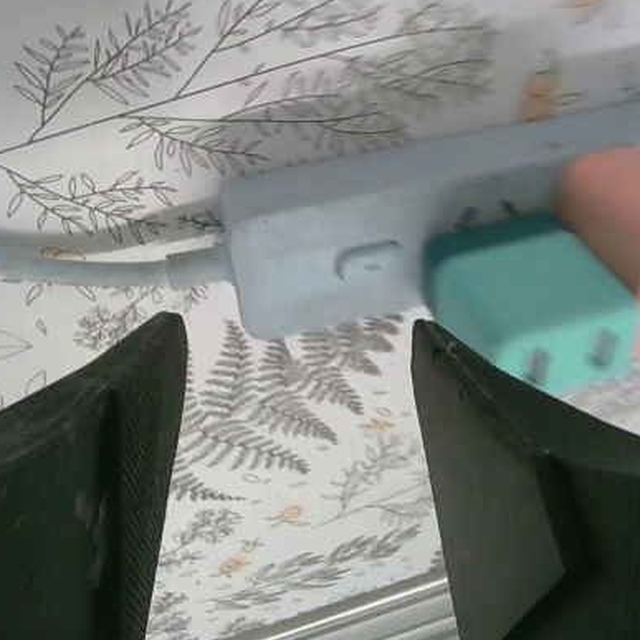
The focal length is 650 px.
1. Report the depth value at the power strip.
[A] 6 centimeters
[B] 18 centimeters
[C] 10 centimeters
[B] 18 centimeters
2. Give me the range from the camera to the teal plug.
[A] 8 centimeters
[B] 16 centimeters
[B] 16 centimeters
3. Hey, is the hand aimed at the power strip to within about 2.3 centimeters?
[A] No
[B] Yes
[B] Yes
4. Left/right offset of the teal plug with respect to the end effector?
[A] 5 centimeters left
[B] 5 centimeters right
[B] 5 centimeters right
